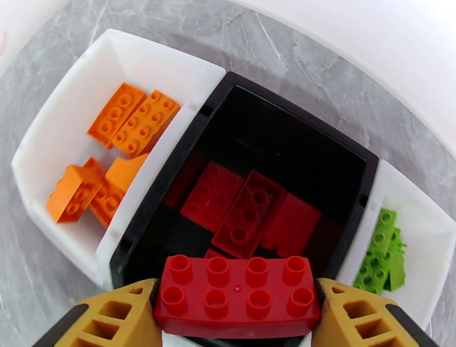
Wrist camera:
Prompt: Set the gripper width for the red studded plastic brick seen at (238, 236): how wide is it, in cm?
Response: 3.0 centimetres

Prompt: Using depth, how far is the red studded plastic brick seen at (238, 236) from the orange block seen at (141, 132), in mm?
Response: 117 millimetres

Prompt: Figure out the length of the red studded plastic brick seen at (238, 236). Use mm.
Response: 64 millimetres

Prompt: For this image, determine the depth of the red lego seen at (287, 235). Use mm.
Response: 169 millimetres

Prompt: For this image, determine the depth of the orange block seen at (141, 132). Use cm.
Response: 19.2 centimetres

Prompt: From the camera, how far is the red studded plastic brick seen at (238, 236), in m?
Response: 0.176 metres

